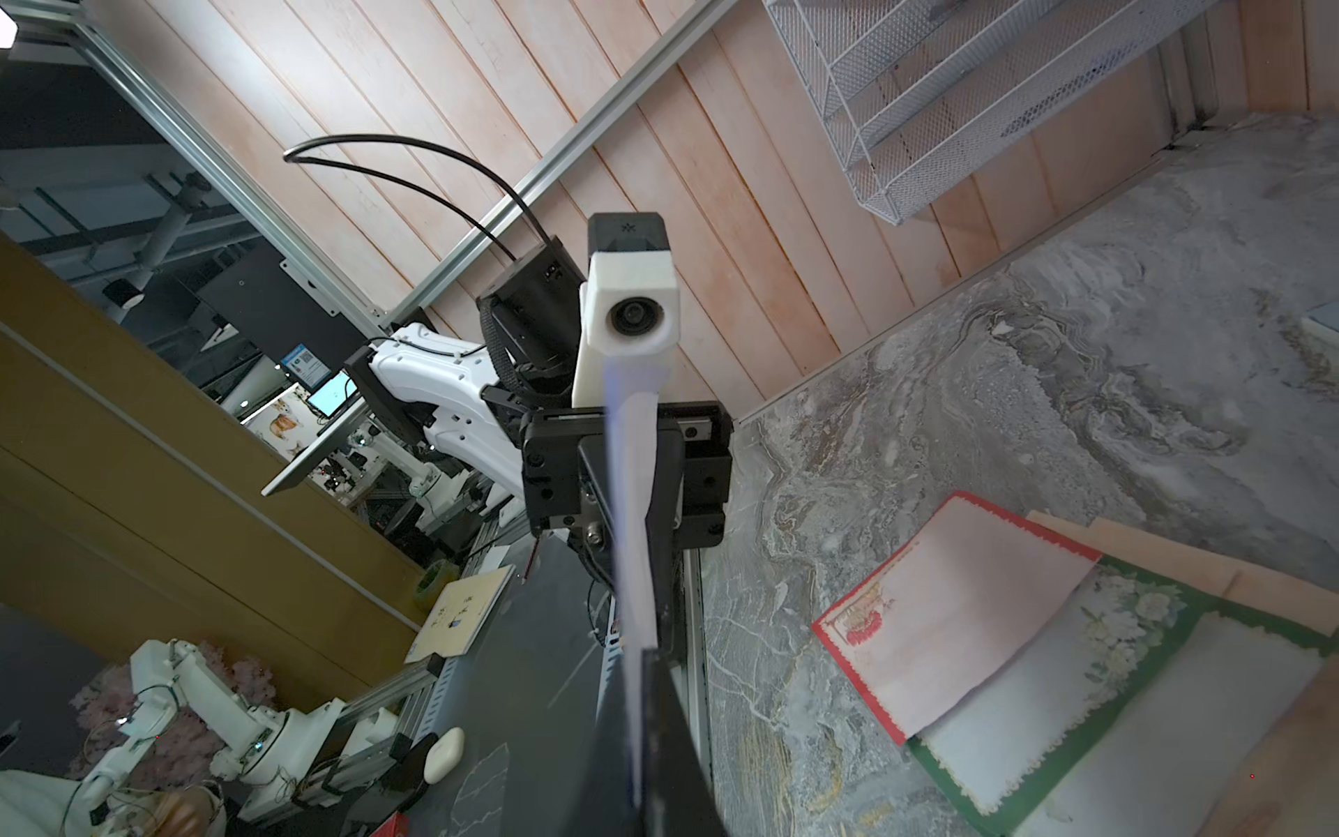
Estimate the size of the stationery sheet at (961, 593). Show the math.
True span ≈ 17.7 cm
Endpoints: (858, 690), (1036, 525)
Apparent span = √((1036 - 858)² + (690 - 525)²) = 243 px
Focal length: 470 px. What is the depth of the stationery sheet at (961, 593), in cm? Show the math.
Distance = focal length × true span / apparent span = 470 × 17.7 / 243 = 34.2 cm
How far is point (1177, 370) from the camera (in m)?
0.361
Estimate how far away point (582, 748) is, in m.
0.494
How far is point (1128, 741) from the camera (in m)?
0.243
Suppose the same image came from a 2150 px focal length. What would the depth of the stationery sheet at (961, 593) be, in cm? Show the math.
Distance = focal length × true span / apparent span = 2150 × 17.7 / 243 = 156.6 cm
